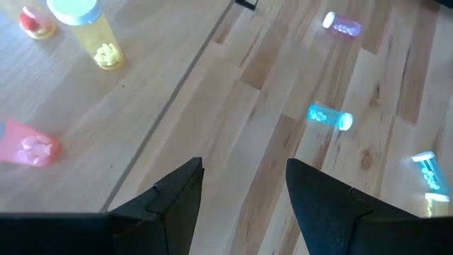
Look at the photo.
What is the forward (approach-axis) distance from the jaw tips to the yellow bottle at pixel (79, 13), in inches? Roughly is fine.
Approximately 2 in.
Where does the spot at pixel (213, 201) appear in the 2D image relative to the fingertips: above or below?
Below.
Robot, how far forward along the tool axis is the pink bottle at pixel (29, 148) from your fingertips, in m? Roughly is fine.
Approximately 0.04 m.
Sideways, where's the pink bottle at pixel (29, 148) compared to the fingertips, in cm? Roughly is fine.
14 cm left.
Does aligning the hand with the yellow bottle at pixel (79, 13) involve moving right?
Nope.
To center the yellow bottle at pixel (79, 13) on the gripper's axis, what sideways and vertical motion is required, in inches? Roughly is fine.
4 in left / 3 in up.
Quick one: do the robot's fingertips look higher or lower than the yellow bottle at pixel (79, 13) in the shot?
Lower.
